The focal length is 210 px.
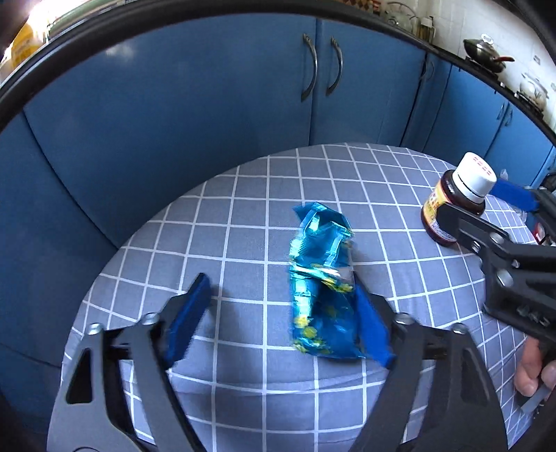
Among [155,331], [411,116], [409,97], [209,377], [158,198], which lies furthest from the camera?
[411,116]

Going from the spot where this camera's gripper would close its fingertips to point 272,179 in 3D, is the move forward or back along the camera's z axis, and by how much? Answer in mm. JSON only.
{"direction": "forward", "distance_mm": 46}

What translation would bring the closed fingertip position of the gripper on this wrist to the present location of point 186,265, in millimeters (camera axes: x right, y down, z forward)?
(-60, -8, 0)

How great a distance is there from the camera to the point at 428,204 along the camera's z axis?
0.457ft

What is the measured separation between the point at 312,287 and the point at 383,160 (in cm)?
16.8

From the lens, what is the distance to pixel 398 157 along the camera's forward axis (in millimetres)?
202

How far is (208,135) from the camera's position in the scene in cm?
23.3

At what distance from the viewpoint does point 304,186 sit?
0.563 ft

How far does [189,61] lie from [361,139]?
0.503 m

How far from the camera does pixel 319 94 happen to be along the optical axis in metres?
0.314

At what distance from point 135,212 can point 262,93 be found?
0.726 ft

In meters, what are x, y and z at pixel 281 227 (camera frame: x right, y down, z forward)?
(0.003, 0.002, 0.148)

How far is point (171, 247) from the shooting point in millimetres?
139

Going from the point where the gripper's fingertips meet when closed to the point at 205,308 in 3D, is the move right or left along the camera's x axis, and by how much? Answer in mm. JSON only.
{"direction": "left", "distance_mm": 39}

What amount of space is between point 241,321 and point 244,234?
58 millimetres

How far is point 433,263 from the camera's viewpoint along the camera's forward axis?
0.420ft

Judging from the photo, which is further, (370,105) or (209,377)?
(370,105)

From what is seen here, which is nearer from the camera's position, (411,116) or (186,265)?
(186,265)

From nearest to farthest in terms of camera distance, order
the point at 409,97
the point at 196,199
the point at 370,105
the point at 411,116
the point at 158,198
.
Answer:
the point at 196,199
the point at 158,198
the point at 370,105
the point at 409,97
the point at 411,116

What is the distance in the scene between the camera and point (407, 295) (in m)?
0.116

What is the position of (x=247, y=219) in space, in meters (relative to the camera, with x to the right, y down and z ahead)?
(-0.021, -0.003, 0.152)

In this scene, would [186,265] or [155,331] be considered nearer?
[155,331]

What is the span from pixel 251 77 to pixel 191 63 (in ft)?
0.268

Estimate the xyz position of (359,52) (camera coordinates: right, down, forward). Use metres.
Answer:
(0.162, -0.337, 0.297)

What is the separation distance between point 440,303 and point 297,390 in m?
0.110

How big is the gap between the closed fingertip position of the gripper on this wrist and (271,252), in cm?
1.8

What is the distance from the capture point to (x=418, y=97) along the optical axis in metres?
0.671
